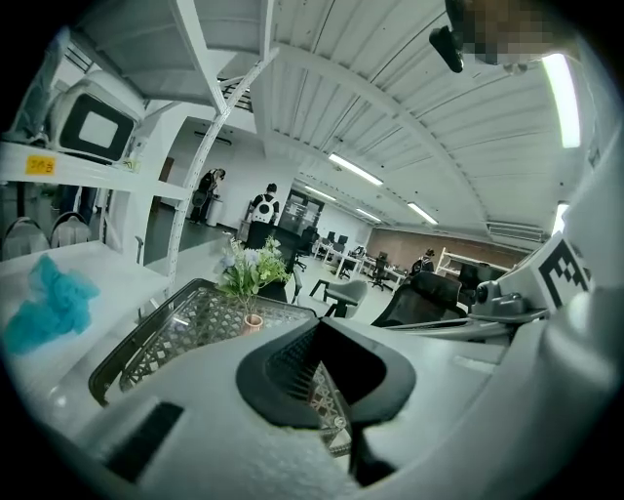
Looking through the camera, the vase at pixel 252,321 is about 338 millimetres away.
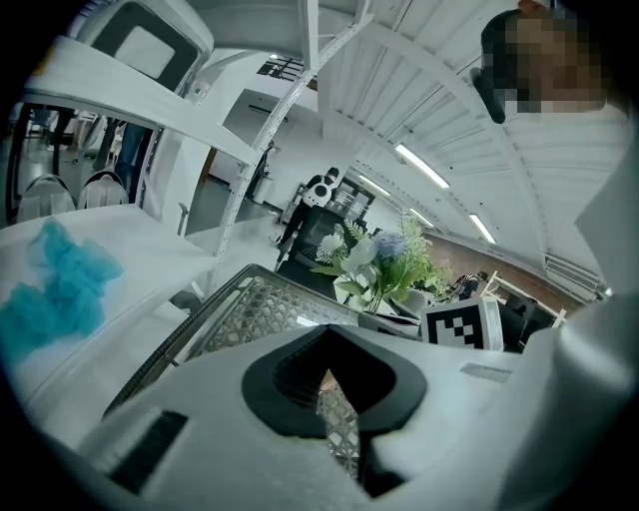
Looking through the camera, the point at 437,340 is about 109 millimetres away.
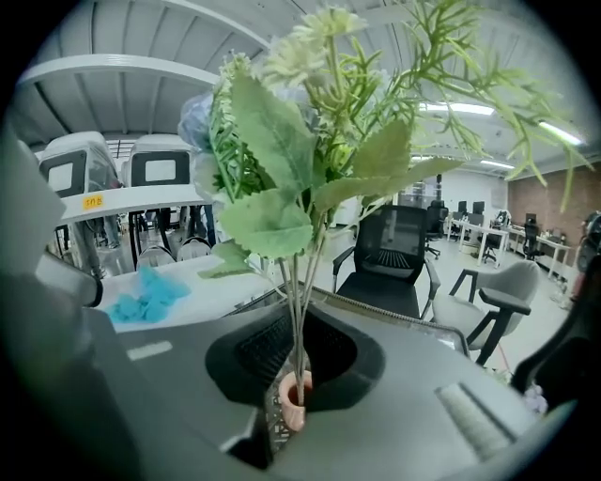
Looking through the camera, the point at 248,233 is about 75 millimetres away.
